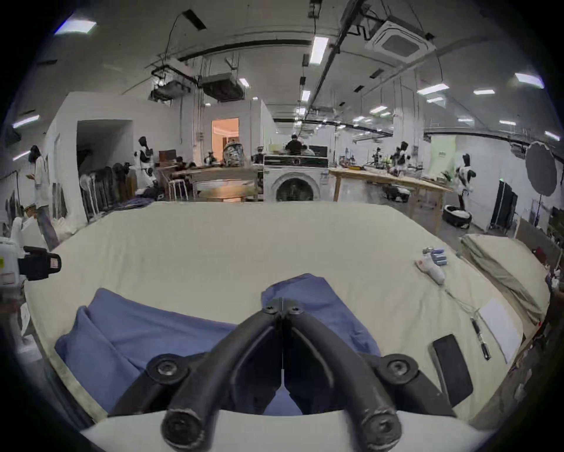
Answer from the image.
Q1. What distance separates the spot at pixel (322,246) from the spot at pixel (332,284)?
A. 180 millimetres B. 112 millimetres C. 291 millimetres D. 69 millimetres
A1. A.

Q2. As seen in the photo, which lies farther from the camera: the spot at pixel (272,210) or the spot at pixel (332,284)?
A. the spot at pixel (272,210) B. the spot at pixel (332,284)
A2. A.

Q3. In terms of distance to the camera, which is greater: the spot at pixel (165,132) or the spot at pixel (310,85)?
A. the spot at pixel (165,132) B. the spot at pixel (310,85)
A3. B.

